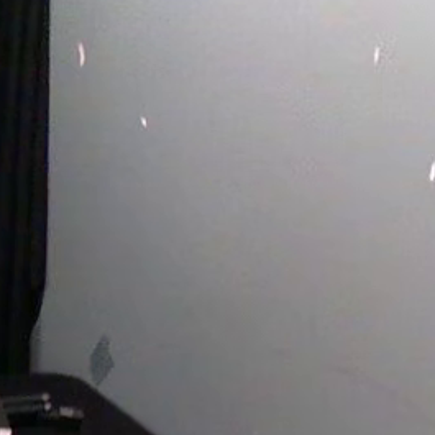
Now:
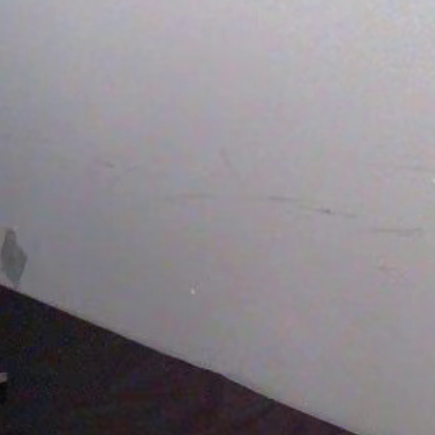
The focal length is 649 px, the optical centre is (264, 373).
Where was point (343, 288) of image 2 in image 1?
out of view
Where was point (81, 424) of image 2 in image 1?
out of view
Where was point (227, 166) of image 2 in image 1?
[312, 336]
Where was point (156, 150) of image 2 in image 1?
[253, 306]
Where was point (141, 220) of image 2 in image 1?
[225, 360]
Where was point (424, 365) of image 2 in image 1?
out of view
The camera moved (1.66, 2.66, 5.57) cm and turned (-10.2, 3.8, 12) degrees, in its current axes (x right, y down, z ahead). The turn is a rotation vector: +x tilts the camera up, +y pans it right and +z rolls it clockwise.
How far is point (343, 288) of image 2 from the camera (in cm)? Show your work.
Match in image 1: out of view, so can't triangulate
Depth by eye: about 50.2 cm
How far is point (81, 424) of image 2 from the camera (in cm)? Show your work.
Match in image 1: out of view, so can't triangulate
Depth by eye: about 54.5 cm
